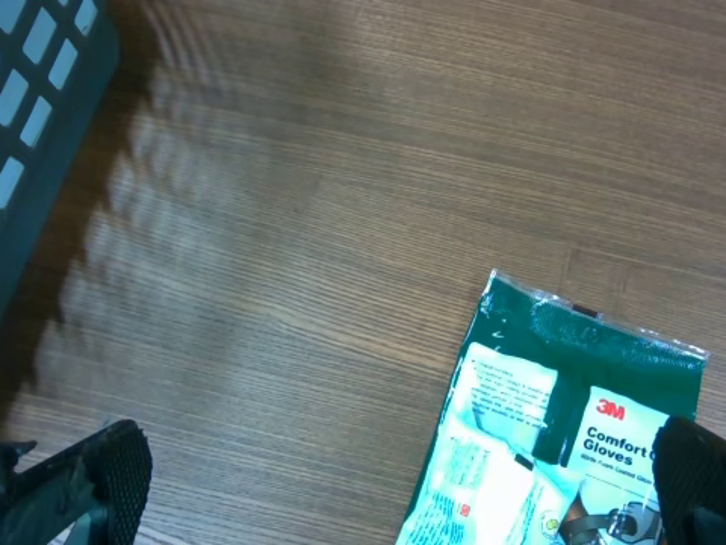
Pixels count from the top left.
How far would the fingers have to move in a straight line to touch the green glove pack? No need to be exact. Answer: 205 mm
